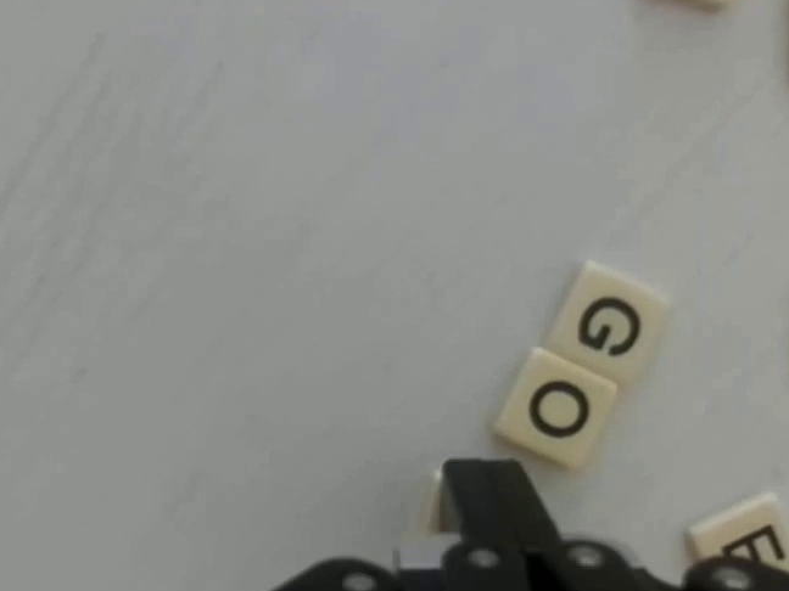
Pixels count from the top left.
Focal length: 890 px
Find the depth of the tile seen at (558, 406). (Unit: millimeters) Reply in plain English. Looking through the camera, the tile seen at (558, 406) is about 175 mm away.
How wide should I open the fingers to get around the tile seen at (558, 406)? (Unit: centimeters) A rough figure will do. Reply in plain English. A grasp on the tile seen at (558, 406) requires a jaw opening of about 2 cm.
